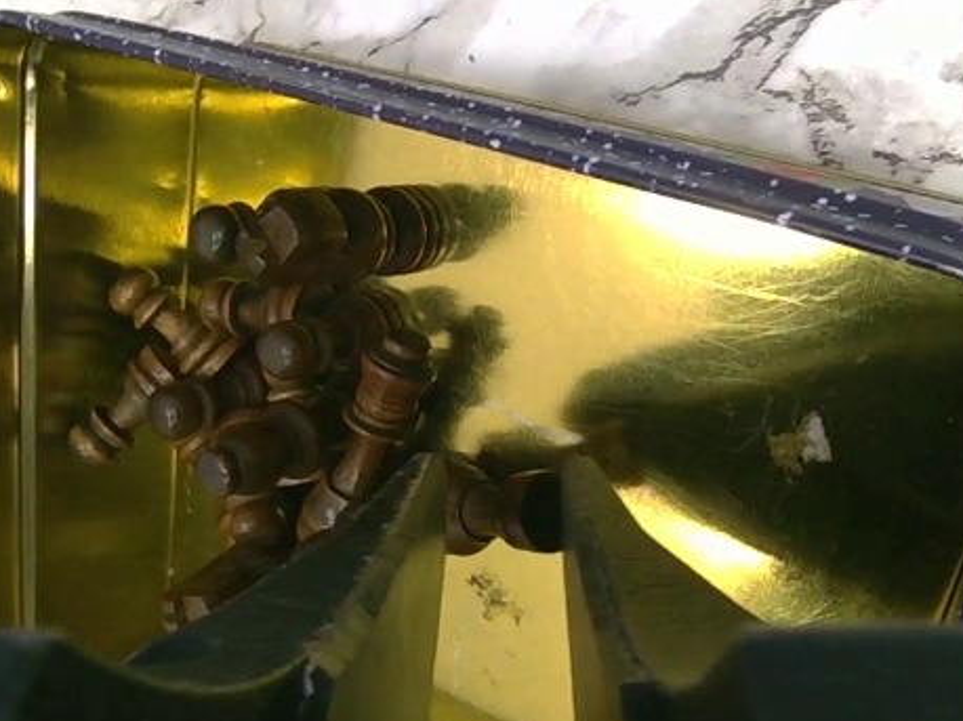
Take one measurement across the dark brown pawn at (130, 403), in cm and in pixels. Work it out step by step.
True size ≈ 2.8 cm
Opposite edges: (82, 459), (168, 361)
Size in pixels = √((168 − 82)² + (459 − 361)²) = 130 px
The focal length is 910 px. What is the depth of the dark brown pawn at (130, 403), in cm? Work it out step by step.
Depth = focal length × true size ÷ size in pixels = 910 × 2.8 ÷ 130 = 19.6 cm
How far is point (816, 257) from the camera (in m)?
0.140
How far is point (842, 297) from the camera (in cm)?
13.9
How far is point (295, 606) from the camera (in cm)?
8.5
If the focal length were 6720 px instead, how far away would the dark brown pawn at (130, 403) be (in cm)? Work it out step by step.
Depth = focal length × true size ÷ size in pixels = 6720 × 2.8 ÷ 130 = 144.7 cm
